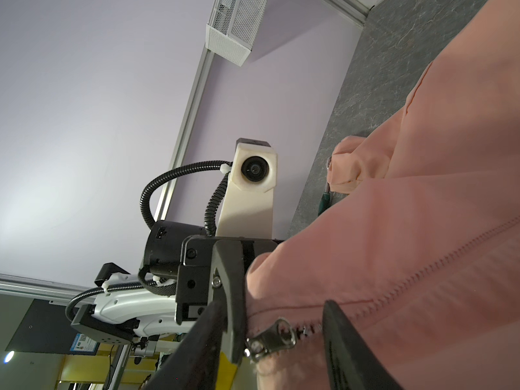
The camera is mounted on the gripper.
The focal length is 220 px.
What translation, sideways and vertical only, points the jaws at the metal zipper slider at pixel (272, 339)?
0.1 in right; 0.4 in down
